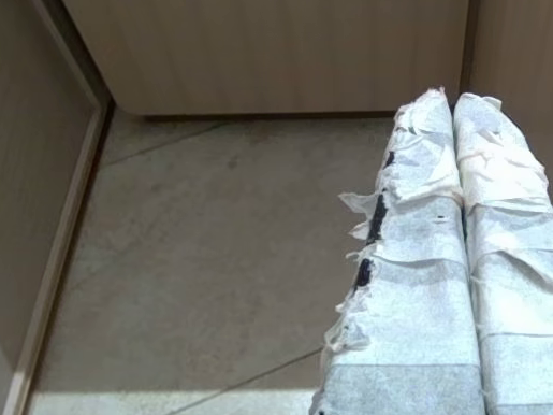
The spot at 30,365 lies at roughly 781 millimetres from the camera.
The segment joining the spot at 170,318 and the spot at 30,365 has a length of 144 millimetres.
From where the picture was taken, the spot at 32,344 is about 787 millimetres away.
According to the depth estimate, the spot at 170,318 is 816 millimetres from the camera.
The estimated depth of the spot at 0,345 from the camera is 744 millimetres.
